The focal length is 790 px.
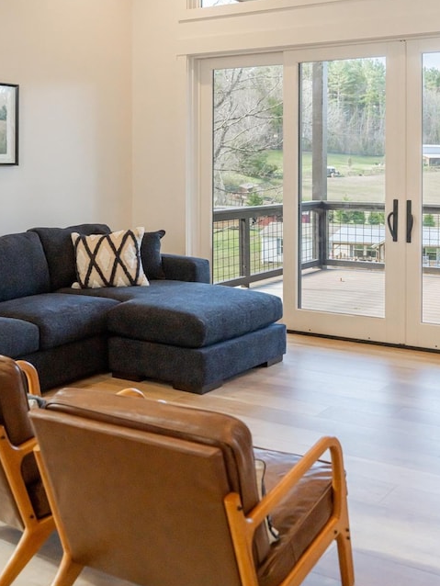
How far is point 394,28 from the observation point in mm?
5214

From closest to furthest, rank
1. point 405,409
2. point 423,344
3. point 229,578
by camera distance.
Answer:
point 229,578 → point 405,409 → point 423,344

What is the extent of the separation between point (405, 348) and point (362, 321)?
373 mm

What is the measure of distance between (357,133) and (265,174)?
82 centimetres

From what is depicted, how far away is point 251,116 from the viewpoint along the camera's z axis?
6081 millimetres

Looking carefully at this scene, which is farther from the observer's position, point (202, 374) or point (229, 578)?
point (202, 374)

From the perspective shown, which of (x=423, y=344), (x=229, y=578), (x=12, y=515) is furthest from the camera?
(x=423, y=344)

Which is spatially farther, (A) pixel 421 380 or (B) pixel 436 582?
(A) pixel 421 380

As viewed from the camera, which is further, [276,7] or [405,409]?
[276,7]

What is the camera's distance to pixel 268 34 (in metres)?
5.75

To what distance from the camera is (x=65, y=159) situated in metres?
5.98

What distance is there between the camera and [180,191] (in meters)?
6.36

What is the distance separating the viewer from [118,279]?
5365mm

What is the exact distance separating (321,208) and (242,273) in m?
0.87

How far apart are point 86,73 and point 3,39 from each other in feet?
2.75

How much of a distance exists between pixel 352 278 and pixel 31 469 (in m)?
3.73

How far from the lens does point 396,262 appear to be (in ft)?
18.1

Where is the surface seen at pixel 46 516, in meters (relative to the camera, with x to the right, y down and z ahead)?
(-0.53, 0.68, 2.42)

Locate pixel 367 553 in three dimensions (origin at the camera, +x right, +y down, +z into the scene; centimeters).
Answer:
(50, 87, 267)

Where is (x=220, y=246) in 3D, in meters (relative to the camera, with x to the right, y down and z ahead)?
(0.01, -0.38, 6.39)

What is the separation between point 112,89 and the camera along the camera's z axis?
20.9 ft

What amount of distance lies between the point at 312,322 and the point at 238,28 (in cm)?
229

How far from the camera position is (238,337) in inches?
188
